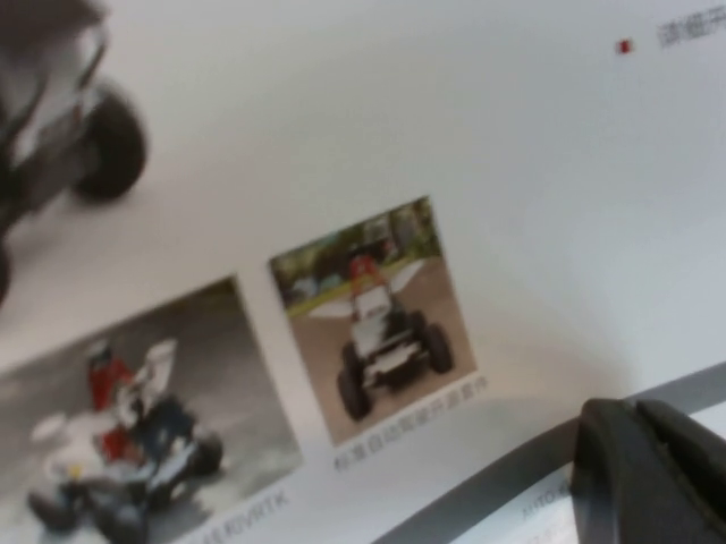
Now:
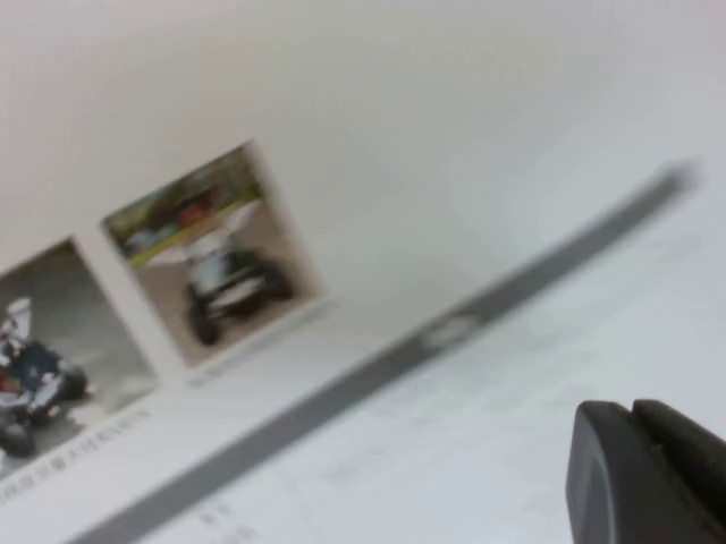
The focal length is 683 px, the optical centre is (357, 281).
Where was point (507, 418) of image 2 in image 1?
hidden
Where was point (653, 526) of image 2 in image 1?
on the gripper
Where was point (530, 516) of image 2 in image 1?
out of view
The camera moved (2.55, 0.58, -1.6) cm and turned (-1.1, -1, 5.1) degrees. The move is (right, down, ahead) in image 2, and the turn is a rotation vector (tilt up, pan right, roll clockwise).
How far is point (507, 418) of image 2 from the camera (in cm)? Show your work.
Same point in image 1: hidden, so can't triangulate
Estimated depth: about 14.8 cm
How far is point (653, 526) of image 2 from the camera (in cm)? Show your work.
Same point in image 1: it moves with the camera, so can't triangulate
Estimated depth: about 7.5 cm
